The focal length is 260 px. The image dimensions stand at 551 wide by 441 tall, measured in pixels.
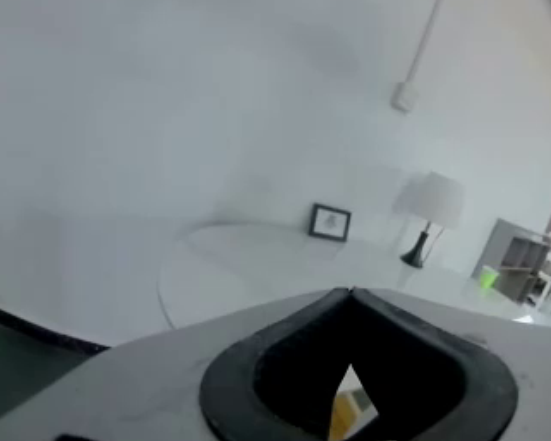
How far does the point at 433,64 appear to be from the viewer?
74.6cm

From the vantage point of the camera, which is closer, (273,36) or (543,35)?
(273,36)

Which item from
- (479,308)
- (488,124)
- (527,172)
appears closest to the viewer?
(479,308)

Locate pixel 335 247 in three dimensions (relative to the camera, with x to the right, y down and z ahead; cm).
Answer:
(19.7, 9.6, 86.3)

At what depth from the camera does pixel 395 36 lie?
0.69 meters

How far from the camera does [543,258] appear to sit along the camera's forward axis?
4.488ft

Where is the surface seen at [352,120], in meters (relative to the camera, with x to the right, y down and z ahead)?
(0.251, -0.331, 0.793)

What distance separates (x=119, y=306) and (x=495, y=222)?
5.879 ft

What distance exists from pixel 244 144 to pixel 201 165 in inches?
5.51

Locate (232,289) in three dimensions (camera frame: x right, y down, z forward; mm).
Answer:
(-83, 132, 517)

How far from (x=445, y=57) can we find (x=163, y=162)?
109.0 cm

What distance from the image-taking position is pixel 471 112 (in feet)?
2.83

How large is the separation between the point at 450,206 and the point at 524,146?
3.088ft

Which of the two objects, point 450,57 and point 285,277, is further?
point 450,57

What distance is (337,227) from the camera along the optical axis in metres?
0.92

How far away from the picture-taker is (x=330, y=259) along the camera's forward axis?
76.8 centimetres

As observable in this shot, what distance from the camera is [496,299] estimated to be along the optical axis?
0.79 m

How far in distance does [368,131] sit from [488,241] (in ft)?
3.69

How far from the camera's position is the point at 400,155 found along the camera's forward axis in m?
0.88

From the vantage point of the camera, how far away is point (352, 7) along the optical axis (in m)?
0.63

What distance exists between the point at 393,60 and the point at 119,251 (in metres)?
1.12

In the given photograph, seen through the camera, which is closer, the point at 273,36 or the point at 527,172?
the point at 273,36

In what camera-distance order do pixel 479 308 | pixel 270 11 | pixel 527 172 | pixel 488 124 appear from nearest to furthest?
pixel 270 11 → pixel 479 308 → pixel 488 124 → pixel 527 172
